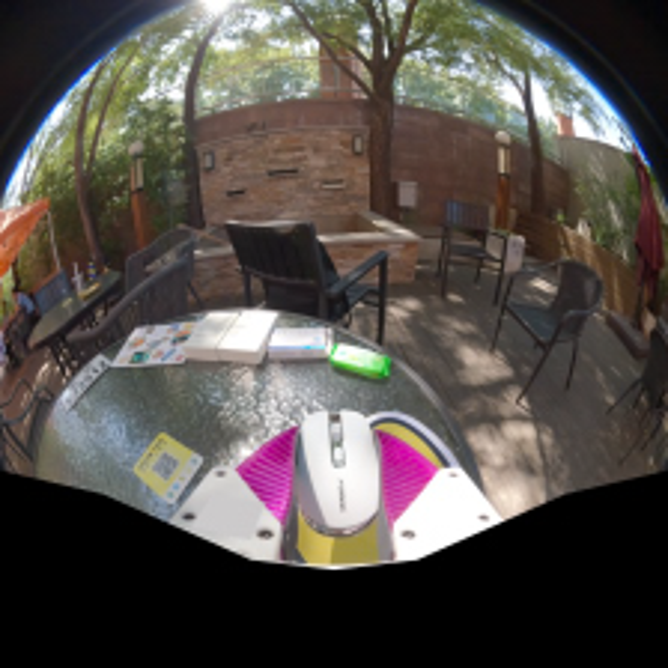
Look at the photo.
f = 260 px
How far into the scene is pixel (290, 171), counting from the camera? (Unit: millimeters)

3286mm

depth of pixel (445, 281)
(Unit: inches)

83.5in

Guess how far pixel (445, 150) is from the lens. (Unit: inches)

134.6in

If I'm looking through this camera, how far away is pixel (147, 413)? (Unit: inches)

12.3in

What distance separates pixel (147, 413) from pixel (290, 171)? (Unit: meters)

3.910m

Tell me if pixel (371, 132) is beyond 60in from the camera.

Yep

